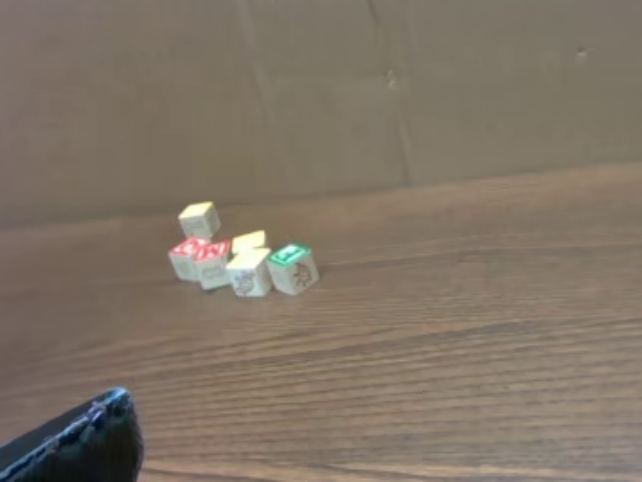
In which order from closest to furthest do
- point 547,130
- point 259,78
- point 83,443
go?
point 83,443, point 547,130, point 259,78

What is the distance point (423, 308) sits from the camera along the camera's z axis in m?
0.44

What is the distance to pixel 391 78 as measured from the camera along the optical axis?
594mm

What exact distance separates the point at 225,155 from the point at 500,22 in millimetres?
352

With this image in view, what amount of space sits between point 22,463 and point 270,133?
61.7cm

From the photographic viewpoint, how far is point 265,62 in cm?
63.3

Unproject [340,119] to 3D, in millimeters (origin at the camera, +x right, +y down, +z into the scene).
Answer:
(23, -133, 636)

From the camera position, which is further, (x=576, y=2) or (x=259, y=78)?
(x=259, y=78)

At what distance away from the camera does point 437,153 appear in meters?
0.62

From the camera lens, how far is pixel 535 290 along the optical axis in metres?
0.41

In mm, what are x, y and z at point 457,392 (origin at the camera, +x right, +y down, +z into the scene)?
(84, 93, 352)

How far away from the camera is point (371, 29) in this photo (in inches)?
22.65

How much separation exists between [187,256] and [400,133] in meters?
0.25

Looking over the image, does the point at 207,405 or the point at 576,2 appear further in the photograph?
the point at 576,2

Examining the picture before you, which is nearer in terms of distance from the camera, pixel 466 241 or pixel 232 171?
pixel 466 241

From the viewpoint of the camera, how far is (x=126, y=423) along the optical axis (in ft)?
0.33

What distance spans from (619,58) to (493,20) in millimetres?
125

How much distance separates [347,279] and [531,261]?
155mm

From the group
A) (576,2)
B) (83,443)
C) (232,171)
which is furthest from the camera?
(232,171)

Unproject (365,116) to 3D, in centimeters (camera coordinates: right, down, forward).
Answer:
(5.0, -13.5, 62.4)

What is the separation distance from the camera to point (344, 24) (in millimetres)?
583

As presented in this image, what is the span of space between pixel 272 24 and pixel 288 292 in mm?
287

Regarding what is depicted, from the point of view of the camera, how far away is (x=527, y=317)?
39.2 centimetres
